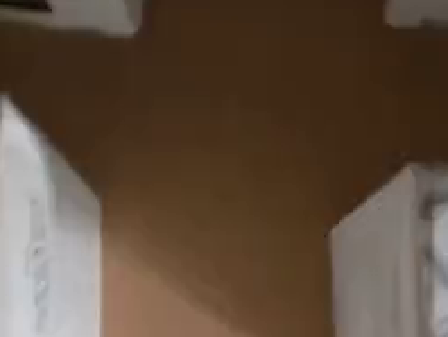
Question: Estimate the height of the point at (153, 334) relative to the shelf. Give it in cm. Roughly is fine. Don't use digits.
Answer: zero centimetres

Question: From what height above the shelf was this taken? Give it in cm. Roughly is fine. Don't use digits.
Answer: thirty-nine centimetres

